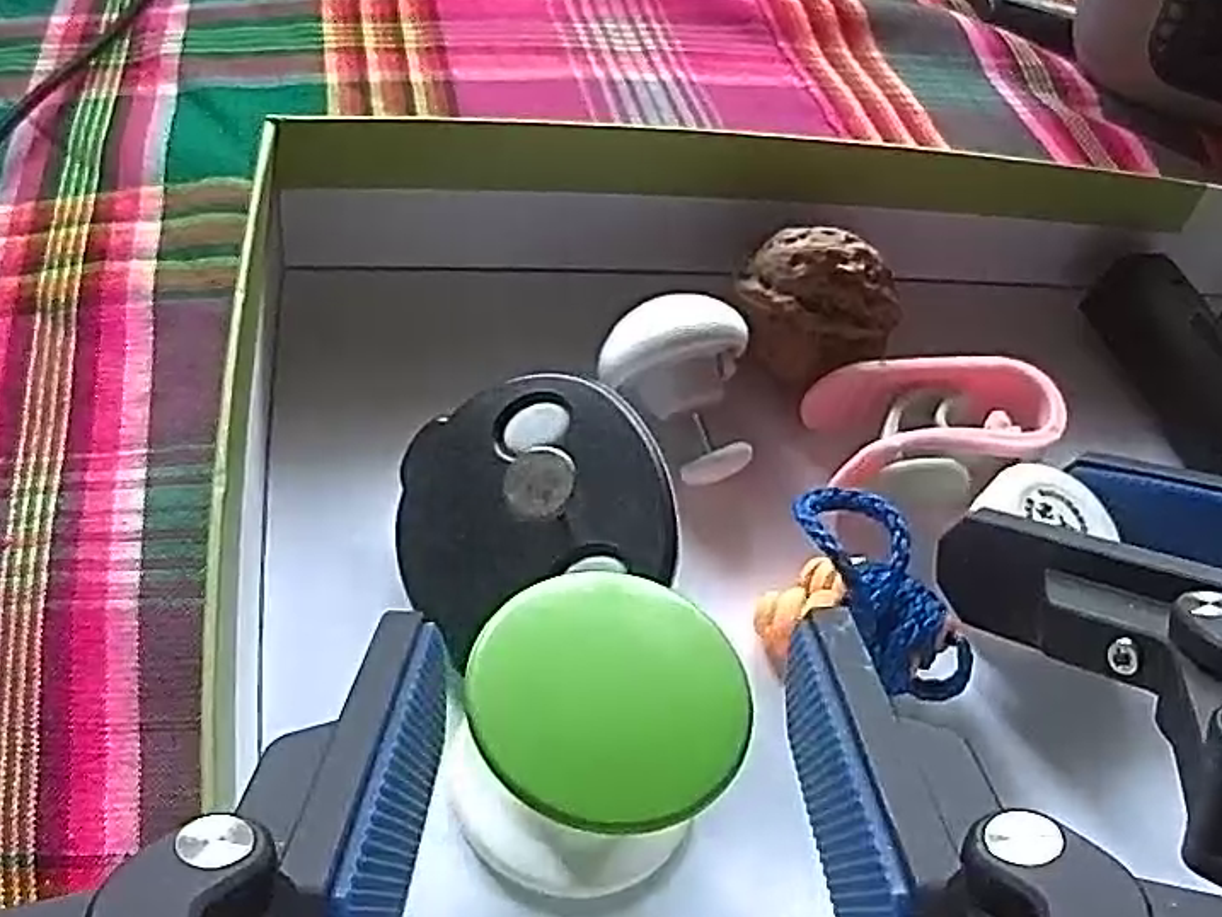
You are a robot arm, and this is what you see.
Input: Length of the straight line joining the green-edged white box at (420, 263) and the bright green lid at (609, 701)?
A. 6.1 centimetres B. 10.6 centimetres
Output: B. 10.6 centimetres
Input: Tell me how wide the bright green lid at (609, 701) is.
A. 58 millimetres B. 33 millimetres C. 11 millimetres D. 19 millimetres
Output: B. 33 millimetres
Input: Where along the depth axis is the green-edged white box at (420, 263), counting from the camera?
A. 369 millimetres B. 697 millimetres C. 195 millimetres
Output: C. 195 millimetres
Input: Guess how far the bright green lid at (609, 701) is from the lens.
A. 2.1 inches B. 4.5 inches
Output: B. 4.5 inches
